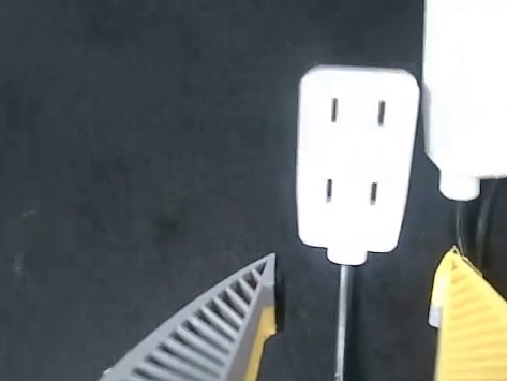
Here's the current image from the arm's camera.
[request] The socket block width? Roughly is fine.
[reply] approximately 0.03 m
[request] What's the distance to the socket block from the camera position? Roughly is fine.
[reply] approximately 0.12 m
